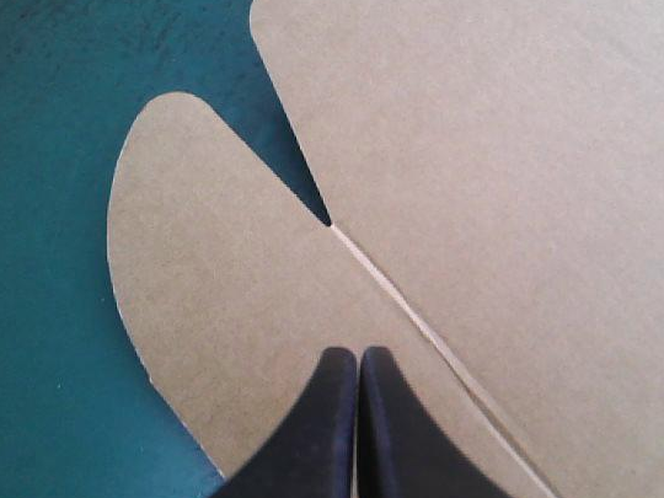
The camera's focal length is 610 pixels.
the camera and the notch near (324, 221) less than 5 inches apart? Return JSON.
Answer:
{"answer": false}
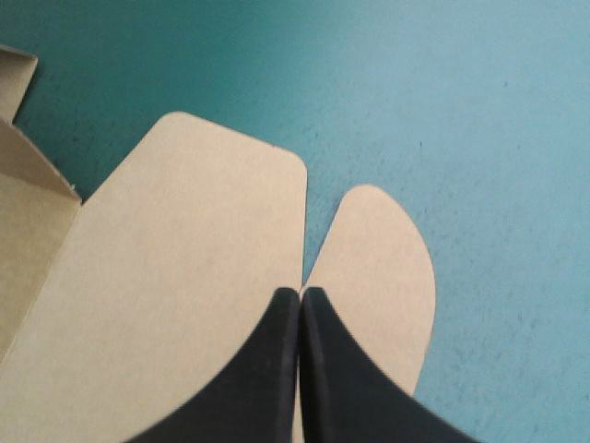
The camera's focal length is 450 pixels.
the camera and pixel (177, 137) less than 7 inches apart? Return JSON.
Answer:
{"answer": false}
